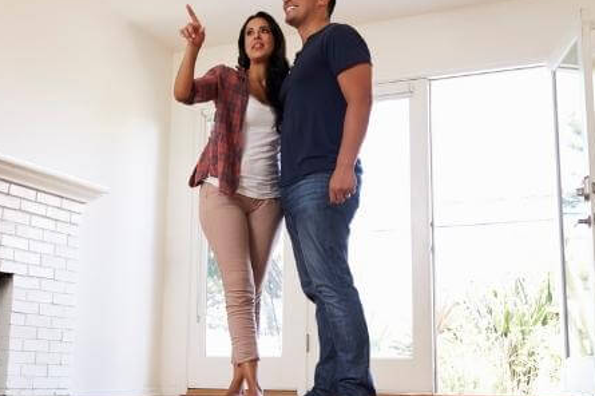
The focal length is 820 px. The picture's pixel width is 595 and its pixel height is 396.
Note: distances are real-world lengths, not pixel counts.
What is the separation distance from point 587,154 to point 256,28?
2.25 meters

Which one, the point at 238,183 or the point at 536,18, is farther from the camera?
the point at 536,18

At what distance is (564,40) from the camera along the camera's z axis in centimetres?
452

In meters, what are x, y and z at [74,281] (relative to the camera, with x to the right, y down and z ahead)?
(-1.26, 0.47, 4.63)

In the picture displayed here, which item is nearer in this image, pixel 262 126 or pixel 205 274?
pixel 262 126

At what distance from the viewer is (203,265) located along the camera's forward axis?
18.3 feet

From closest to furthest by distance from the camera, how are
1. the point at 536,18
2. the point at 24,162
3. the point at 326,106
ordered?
1. the point at 326,106
2. the point at 24,162
3. the point at 536,18

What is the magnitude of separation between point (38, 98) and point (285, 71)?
2.37 metres

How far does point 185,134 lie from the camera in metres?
5.79

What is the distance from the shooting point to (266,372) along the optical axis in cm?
525

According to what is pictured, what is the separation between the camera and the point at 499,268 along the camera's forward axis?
25.2 ft

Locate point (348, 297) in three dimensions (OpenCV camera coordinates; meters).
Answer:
(0.14, 0.27, 2.28)

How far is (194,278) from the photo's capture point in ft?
18.3

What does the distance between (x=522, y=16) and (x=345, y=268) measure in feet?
10.9

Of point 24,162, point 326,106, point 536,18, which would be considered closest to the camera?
point 326,106

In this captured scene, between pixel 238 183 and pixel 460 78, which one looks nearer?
pixel 238 183

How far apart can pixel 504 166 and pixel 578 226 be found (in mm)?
3648

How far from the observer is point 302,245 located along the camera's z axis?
2.34 metres

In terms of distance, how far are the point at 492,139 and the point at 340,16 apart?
10.3 feet

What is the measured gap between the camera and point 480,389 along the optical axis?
23.5ft

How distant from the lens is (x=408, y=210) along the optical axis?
5171 mm

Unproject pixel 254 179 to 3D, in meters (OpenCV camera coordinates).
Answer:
(-0.13, -0.06, 2.53)

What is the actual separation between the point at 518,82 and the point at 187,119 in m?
3.42
